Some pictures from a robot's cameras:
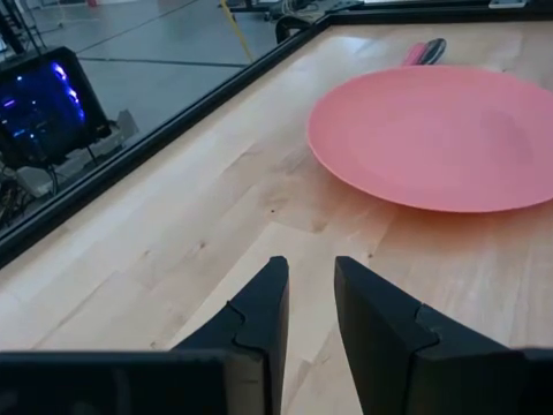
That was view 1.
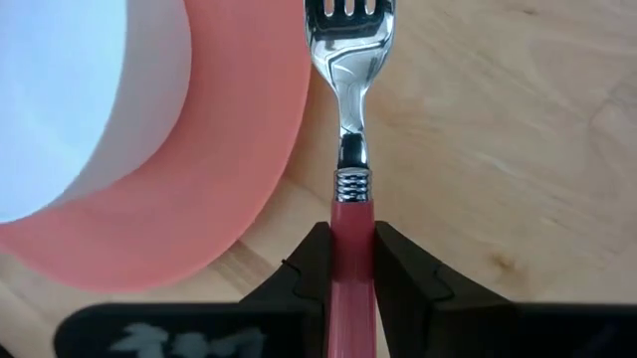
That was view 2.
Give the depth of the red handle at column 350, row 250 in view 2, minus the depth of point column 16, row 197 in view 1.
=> -1949 mm
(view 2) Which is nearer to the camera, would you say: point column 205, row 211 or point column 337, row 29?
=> Point column 337, row 29
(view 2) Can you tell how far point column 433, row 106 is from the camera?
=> 142 mm
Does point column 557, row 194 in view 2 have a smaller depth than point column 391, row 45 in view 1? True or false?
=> True
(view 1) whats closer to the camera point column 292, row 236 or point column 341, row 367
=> Point column 341, row 367
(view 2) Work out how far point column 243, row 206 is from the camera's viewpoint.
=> 162 mm
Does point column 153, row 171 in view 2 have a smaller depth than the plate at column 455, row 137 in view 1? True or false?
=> True
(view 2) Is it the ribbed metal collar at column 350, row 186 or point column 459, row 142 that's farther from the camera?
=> Point column 459, row 142
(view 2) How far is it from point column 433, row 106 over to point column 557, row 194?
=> 64 mm
